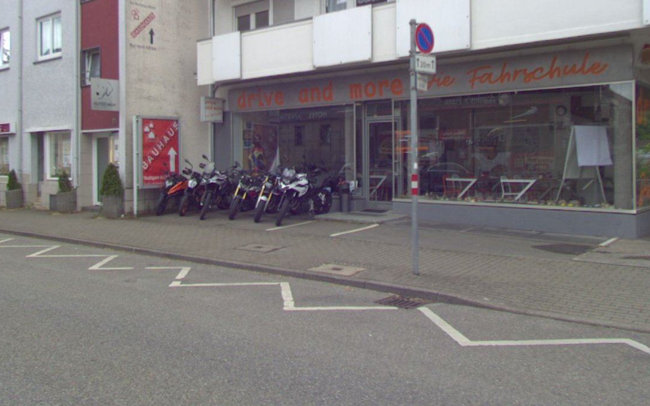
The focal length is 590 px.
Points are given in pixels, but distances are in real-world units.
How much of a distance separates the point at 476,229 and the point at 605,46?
4015 millimetres

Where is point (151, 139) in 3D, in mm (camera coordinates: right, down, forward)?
(-4529, -1604, 15114)

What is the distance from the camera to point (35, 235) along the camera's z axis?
43.2 ft

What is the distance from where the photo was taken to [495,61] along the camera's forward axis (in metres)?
11.7

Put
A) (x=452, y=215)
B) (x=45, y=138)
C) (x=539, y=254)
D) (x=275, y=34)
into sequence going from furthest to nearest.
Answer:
(x=45, y=138), (x=275, y=34), (x=452, y=215), (x=539, y=254)

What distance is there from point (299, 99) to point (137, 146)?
14.2ft

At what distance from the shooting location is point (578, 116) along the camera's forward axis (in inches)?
636

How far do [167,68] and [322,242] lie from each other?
316 inches

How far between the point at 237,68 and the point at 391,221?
215 inches

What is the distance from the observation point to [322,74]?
1395cm

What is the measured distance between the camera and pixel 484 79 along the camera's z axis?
1187 centimetres

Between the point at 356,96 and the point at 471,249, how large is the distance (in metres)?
5.36

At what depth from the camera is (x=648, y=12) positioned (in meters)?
9.11

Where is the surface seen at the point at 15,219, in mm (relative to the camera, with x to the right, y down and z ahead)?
(-8678, 453, 16177)

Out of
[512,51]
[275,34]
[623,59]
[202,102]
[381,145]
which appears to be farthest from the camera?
[381,145]

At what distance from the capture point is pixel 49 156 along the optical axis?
17683mm

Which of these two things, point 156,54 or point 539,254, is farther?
point 156,54

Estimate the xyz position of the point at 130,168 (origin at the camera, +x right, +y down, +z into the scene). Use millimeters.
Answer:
(-5101, -874, 15196)

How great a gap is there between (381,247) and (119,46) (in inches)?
371

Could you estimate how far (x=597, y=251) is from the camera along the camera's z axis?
366 inches

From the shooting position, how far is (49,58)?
690 inches

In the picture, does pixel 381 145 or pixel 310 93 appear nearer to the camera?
pixel 310 93

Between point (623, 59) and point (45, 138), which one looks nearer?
point (623, 59)
